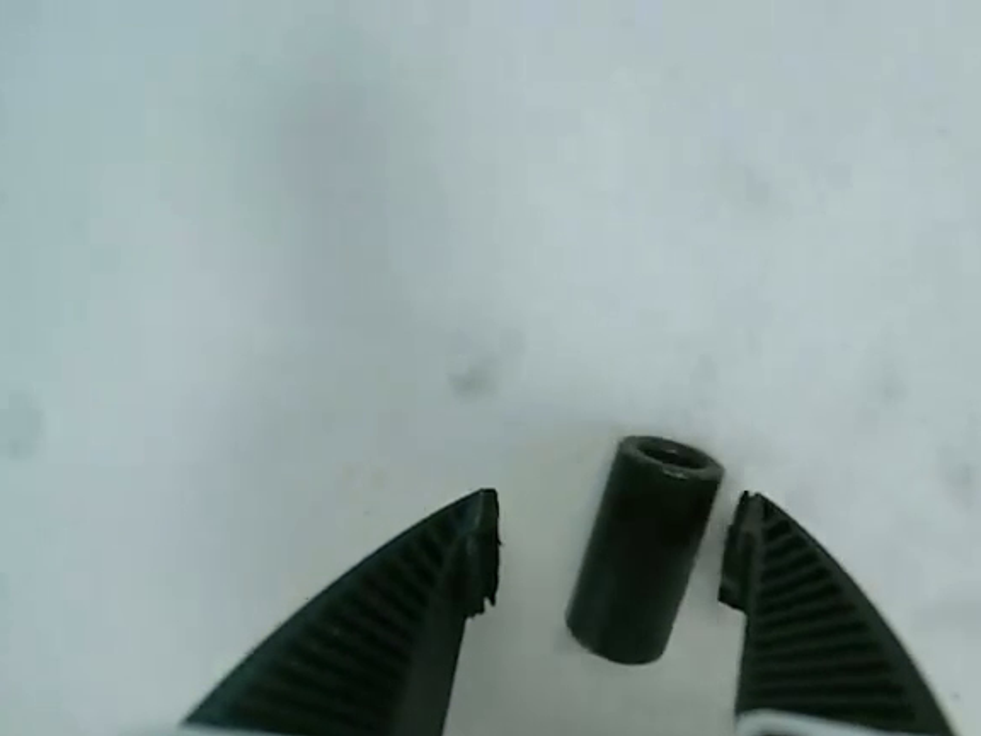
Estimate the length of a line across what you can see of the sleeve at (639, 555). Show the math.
Physical size ~ 4.3 cm
Endpoints: (605, 658), (677, 442)
Size in pixels = sqrt((677 - 605)**2 + (658 - 442)**2) = 228 px
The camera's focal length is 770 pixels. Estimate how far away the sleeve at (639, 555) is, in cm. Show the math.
Depth = focal length * physical size / size in pixels = 770 * 4.3 / 228 = 14.5 cm
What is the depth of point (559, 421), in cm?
15.3
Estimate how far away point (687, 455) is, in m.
0.138
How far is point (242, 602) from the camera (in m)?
0.204
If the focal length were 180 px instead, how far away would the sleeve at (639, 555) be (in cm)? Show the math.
Depth = focal length * physical size / size in pixels = 180 * 4.3 / 228 = 3.4 cm
